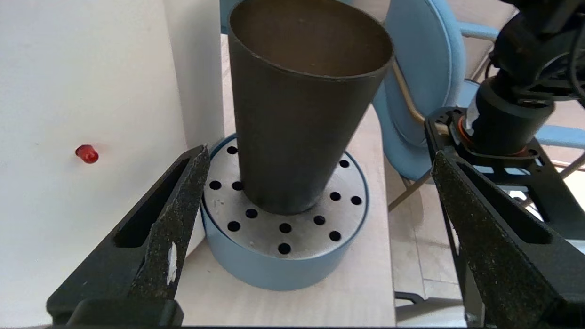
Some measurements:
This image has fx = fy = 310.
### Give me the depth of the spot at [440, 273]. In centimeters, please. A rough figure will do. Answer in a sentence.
That's 110 cm.

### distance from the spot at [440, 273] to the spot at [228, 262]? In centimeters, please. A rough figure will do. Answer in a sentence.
It comes to 111 cm.

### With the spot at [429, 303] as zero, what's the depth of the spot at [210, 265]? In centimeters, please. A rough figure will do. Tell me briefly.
About -53 cm.

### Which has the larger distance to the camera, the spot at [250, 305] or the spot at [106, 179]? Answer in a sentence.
The spot at [250, 305] is further.

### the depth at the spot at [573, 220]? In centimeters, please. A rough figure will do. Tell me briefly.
About 34 cm.

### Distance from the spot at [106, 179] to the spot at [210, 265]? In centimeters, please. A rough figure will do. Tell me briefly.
Around 13 cm, point to point.

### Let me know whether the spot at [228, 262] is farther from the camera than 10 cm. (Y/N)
Y

